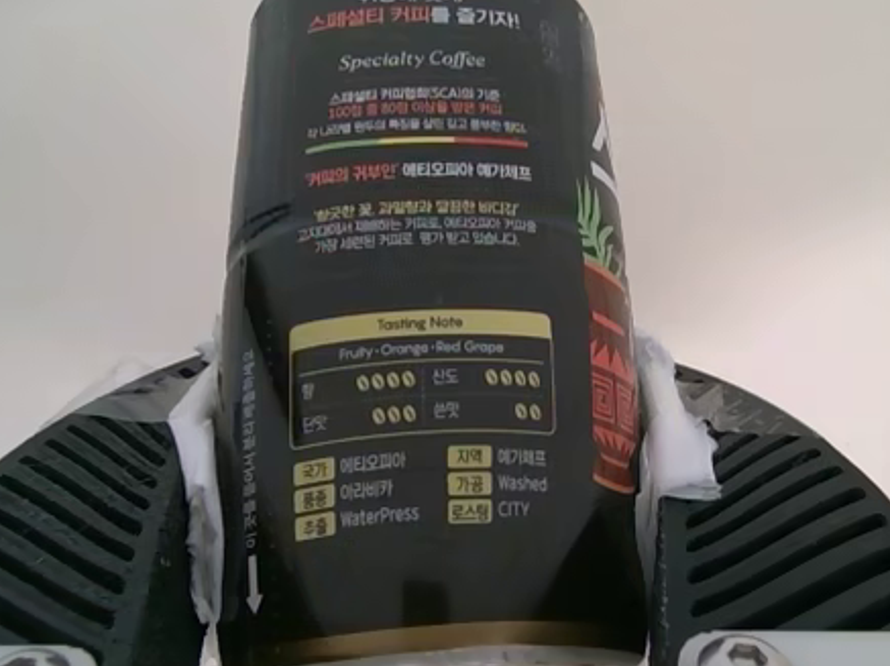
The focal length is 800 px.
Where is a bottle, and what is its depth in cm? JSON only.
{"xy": [430, 426], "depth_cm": 9.2}
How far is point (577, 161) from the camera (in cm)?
10.7
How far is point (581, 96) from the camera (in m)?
0.112
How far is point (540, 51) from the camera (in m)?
0.109
